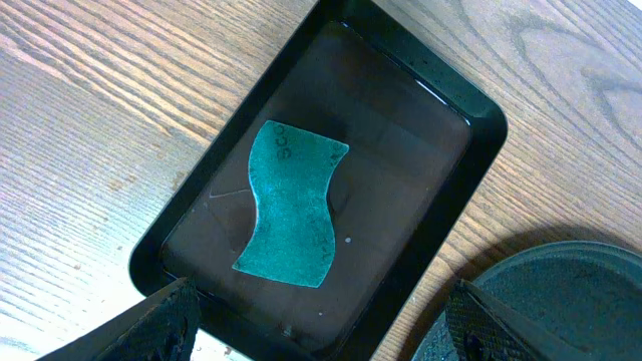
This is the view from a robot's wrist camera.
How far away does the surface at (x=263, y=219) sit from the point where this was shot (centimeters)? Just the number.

24.3

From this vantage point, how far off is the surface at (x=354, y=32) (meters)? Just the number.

0.287

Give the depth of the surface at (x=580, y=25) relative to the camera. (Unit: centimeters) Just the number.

33.0

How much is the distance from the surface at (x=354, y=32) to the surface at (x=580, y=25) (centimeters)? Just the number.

24.1

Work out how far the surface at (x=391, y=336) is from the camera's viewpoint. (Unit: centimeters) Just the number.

29.1

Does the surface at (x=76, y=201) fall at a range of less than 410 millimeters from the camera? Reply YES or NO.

YES.

